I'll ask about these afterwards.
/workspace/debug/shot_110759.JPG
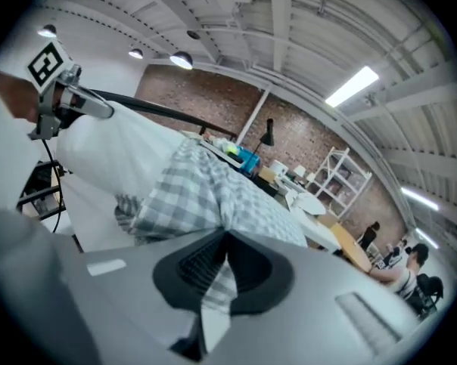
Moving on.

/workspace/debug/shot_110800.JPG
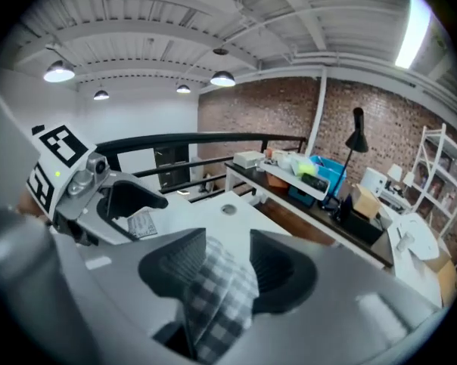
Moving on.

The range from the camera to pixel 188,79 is 13.8 ft.
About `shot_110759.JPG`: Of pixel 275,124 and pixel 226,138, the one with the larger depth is pixel 226,138.
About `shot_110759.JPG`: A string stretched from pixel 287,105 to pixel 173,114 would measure 9.0 ft.
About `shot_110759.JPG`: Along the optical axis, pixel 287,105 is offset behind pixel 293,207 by 4.7 ft.
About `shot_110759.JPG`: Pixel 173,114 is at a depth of 2.9 ft.
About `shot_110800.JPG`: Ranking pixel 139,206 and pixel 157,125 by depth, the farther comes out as pixel 157,125.
